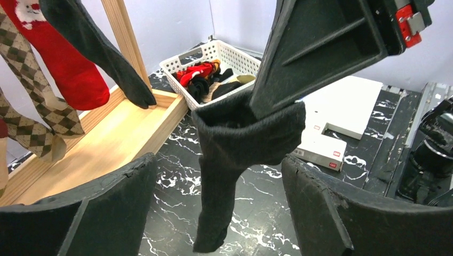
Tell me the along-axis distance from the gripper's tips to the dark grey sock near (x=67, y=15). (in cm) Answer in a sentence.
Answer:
To be level with the dark grey sock near (x=67, y=15), the gripper must still advance 20.1cm.
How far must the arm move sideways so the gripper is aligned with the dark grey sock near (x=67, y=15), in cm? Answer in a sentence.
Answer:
The off-center distance of the dark grey sock near (x=67, y=15) from the gripper centerline is 18.6cm to the left.
